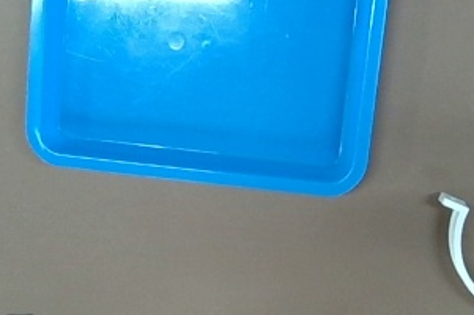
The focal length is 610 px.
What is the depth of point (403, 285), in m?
0.62
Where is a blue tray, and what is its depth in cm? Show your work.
Pixel: (208, 32)
Edge pixels: (32, 21), (380, 57)
Size in pixels = sqrt((380 - 32)**2 + (57 - 21)**2) = 350 px
True size ~ 33.0 cm
Depth = focal length * true size / size in pixels = 610 * 33.0 / 350 = 57.5 cm
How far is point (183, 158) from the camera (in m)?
0.61
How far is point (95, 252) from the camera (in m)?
0.64
